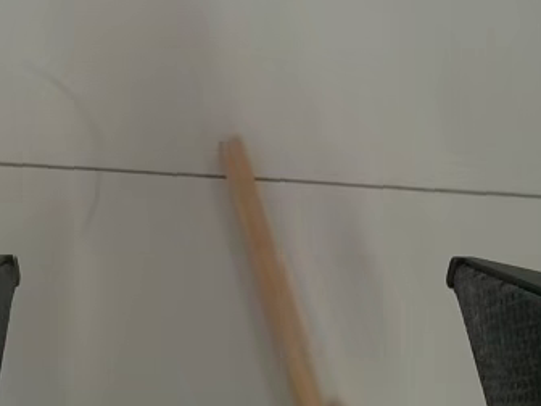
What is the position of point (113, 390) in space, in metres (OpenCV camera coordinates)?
(-0.040, 0.048, 0.157)

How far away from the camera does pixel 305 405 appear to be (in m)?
0.173

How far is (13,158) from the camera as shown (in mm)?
174

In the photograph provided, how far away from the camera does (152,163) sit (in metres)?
0.188

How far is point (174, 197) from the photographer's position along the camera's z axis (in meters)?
0.185

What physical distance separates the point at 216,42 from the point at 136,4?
0.097 ft

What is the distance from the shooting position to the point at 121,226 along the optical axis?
0.176 metres

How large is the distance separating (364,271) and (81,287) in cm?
8.4

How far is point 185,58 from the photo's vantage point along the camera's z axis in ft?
0.678

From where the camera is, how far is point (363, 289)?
0.633 ft

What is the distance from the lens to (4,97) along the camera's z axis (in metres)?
0.181

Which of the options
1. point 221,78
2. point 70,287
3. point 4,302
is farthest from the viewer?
point 221,78

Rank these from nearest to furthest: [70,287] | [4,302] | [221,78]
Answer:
1. [4,302]
2. [70,287]
3. [221,78]

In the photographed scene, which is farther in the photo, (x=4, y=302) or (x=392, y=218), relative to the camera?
(x=392, y=218)

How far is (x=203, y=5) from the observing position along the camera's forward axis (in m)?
0.218

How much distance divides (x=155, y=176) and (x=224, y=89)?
40mm

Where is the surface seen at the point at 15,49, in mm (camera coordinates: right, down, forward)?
(-78, -48, 189)

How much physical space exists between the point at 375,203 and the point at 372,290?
0.029 metres

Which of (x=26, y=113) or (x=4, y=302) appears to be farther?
(x=26, y=113)

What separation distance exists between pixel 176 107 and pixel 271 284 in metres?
0.062

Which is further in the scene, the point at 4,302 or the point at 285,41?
the point at 285,41

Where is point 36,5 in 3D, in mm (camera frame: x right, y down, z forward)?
(-74, -63, 197)

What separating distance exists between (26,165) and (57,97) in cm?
2.5
